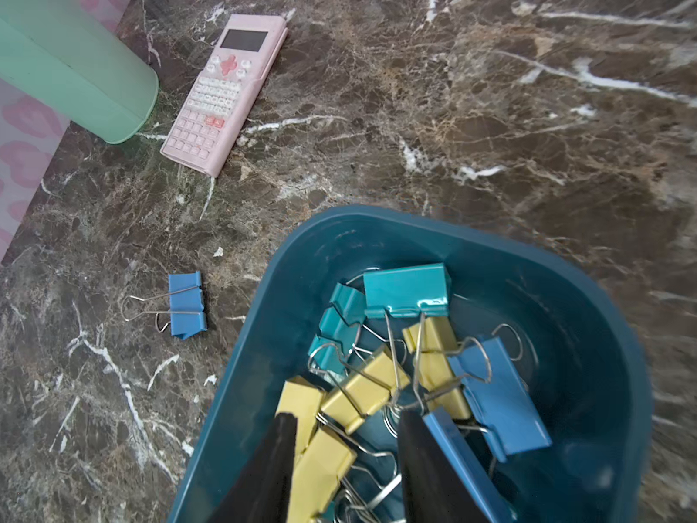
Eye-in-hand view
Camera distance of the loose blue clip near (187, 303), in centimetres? 24.5 cm
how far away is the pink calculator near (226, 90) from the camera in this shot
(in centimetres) 28.7 cm
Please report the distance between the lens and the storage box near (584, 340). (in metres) 0.125 m
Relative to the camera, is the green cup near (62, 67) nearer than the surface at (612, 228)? nope
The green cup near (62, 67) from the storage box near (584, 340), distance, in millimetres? 459 mm
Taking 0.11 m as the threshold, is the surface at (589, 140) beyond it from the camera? yep
